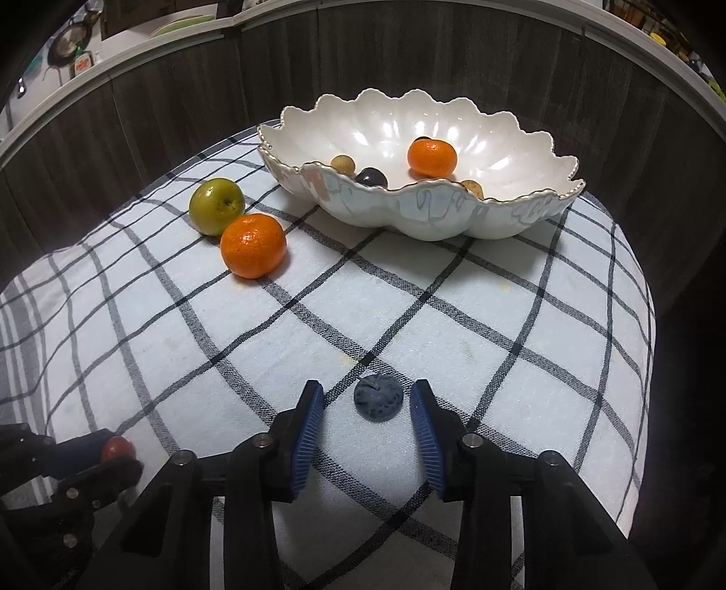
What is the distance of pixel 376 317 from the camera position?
156mm

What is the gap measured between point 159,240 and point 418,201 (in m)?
0.237

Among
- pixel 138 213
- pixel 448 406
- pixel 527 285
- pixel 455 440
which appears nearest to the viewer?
pixel 455 440

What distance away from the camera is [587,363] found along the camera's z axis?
128 millimetres

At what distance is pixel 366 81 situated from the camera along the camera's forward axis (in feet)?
1.612

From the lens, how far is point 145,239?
0.209 metres

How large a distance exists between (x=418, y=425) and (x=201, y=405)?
108 millimetres

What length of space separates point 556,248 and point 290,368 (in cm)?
22.2

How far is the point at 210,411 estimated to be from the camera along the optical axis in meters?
0.120

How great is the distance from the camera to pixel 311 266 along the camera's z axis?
18.2cm

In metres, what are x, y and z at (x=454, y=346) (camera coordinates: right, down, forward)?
(0.047, 0.018, 0.143)

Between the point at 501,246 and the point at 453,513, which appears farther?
the point at 501,246

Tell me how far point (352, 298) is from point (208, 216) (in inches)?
5.13

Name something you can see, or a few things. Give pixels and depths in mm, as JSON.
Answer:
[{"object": "dark blue berry", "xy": [378, 400], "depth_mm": 115}, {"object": "green apple", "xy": [217, 207], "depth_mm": 179}, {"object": "orange", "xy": [253, 245], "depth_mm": 155}, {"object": "white scalloped bowl", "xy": [508, 213], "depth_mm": 134}]

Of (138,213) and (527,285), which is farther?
(138,213)

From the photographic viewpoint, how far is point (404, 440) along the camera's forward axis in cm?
11.5

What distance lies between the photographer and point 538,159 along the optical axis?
21.1cm

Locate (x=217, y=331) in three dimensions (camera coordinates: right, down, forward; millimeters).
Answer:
(-89, 11, 150)
